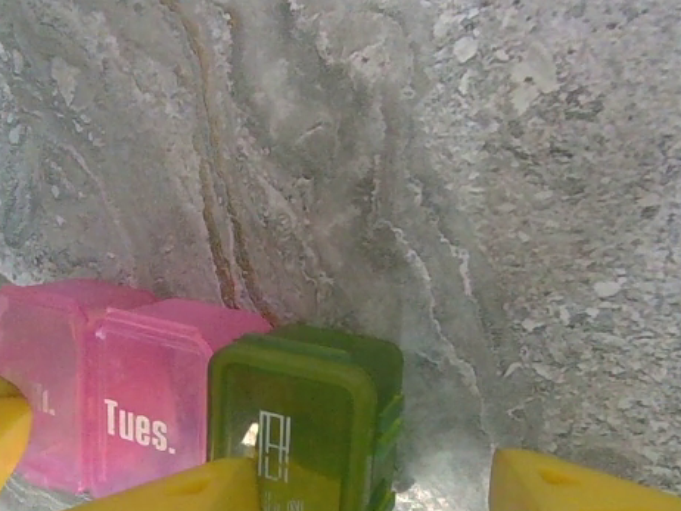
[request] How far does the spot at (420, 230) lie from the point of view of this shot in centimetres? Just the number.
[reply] 10.3
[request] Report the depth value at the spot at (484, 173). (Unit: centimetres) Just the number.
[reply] 9.7
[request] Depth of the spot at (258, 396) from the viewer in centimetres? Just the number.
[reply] 9.1
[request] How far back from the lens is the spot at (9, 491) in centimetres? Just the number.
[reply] 16.1
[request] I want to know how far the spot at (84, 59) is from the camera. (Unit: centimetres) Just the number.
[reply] 13.2
